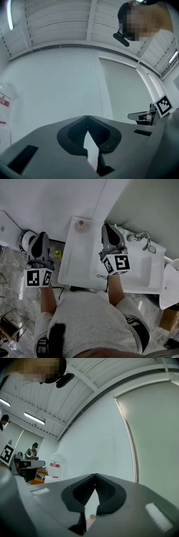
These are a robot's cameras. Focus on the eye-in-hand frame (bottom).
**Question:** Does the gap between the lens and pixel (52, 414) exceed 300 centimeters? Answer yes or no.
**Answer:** No

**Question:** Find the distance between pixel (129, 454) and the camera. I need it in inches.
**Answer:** 9.6 inches

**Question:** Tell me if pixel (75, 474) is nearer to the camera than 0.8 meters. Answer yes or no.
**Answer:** Yes

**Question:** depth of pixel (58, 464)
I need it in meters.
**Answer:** 0.939 meters

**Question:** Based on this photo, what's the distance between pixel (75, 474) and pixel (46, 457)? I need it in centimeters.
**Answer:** 353.7 centimeters

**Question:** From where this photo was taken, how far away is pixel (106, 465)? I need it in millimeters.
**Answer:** 335 millimeters

